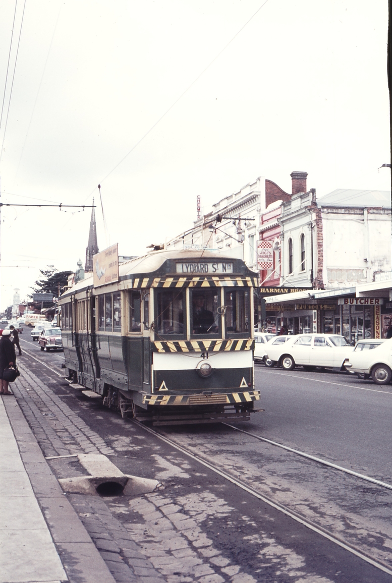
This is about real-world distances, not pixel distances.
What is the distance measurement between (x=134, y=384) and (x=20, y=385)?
1006cm

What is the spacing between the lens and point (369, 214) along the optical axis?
35.9m

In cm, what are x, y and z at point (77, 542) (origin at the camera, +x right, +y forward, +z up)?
(-93, 497, -198)

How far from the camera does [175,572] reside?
4773 millimetres

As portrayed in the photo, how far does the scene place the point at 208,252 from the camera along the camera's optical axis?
430 inches

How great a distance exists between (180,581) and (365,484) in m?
3.12

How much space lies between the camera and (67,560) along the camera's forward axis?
4539mm

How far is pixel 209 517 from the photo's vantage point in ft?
19.7

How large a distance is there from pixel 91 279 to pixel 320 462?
8396mm

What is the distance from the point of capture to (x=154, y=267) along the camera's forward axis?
1039cm

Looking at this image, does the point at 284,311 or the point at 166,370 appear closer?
the point at 166,370

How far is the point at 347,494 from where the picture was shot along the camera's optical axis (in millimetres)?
6639

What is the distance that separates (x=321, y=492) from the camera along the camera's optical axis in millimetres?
6716

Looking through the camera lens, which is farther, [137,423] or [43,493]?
[137,423]

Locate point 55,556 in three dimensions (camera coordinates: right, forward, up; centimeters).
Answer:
(-100, 453, -190)

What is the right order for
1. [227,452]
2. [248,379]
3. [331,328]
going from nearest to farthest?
1. [227,452]
2. [248,379]
3. [331,328]

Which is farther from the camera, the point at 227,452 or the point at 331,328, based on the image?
the point at 331,328

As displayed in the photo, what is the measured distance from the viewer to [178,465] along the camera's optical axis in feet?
26.8

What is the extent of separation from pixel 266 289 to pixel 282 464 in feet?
87.3

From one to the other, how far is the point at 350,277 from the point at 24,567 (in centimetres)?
3382

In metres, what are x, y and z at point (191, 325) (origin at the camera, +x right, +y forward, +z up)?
(-0.07, 10.39, -0.55)

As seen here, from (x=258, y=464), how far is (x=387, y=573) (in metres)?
3.63

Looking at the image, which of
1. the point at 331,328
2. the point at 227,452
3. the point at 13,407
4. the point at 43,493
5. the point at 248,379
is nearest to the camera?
the point at 43,493
